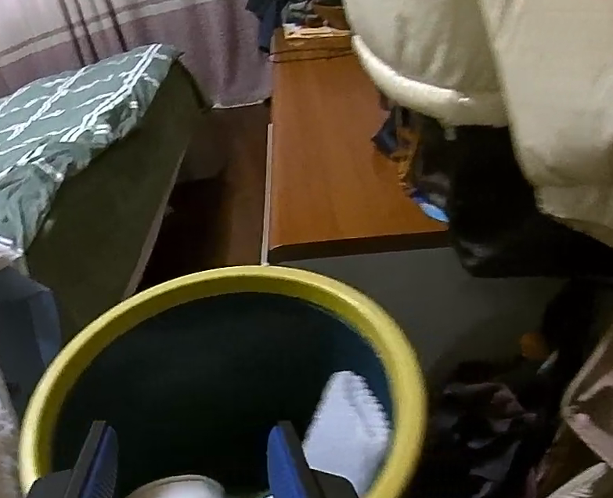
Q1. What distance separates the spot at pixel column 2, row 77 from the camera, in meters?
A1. Looks like 2.577 m.

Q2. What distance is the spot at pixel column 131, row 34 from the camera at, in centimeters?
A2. I'd estimate 255.3 cm.

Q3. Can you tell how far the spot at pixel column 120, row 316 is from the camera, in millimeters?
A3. I'd estimate 318 mm.

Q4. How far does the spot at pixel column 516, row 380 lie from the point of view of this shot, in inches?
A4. I'd say 25.1 in.

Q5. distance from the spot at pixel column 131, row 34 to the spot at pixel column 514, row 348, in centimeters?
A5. Looks like 271.3 cm.

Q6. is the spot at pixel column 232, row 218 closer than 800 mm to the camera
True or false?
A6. false

